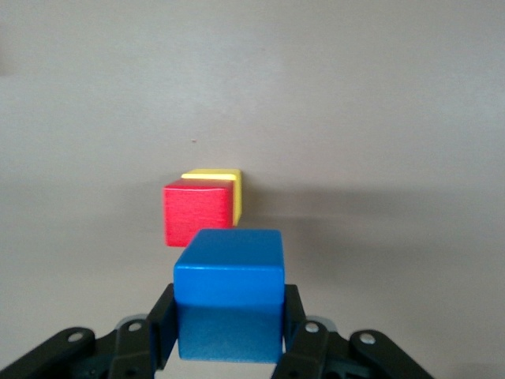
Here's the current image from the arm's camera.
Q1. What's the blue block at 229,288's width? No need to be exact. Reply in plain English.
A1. 49 millimetres wide.

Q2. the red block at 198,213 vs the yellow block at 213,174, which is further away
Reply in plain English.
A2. I'd go with the yellow block.

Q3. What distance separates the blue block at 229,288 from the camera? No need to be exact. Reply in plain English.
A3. Roughly 134 millimetres from the viewpoint.

